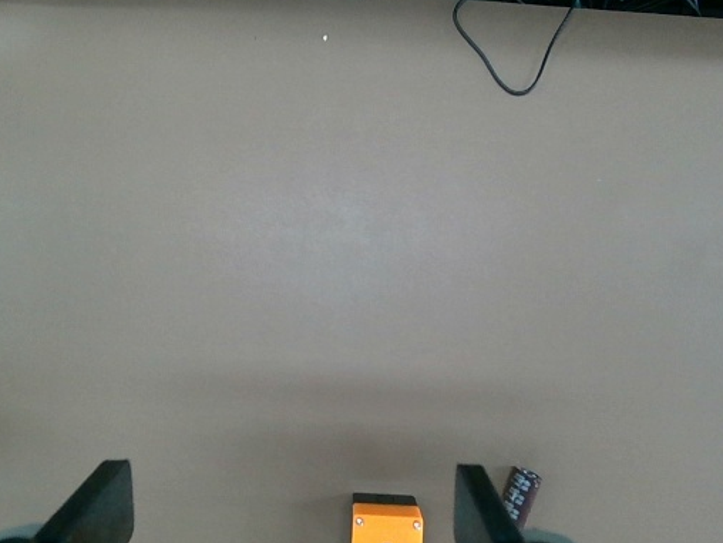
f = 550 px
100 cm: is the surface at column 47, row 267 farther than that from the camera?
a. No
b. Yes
a. No
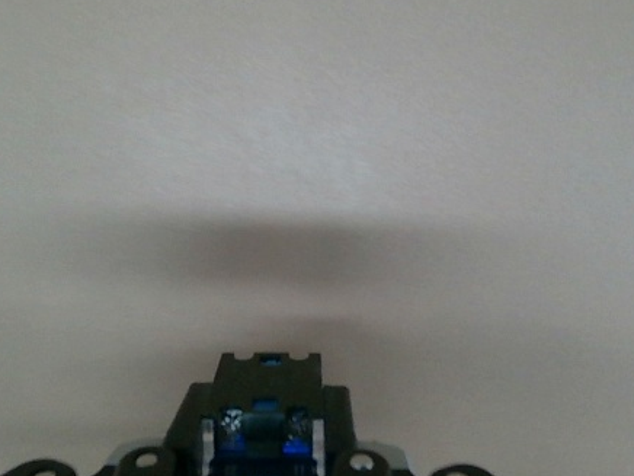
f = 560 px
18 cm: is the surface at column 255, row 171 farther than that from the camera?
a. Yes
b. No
a. Yes
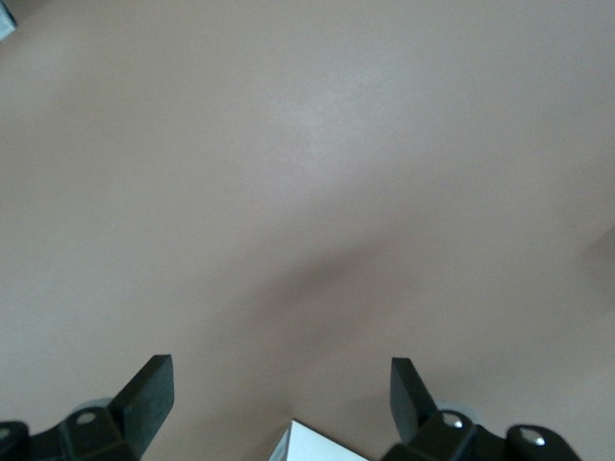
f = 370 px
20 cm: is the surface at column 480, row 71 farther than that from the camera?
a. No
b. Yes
b. Yes
